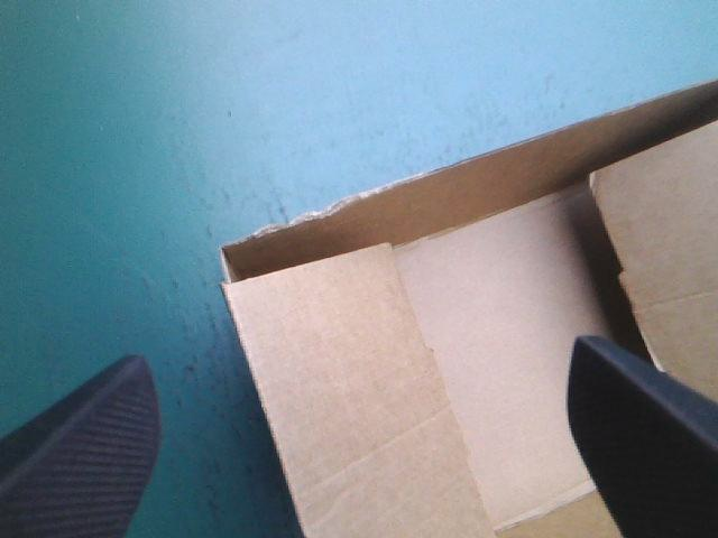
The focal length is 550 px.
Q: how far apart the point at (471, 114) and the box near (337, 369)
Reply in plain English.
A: The point at (471, 114) and the box near (337, 369) are 0.217 metres apart.
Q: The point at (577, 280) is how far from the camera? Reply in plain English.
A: Measured from the camera, the point at (577, 280) is 0.363 metres away.
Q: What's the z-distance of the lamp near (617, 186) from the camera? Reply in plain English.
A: I don't see the lamp anywhere in the frame.
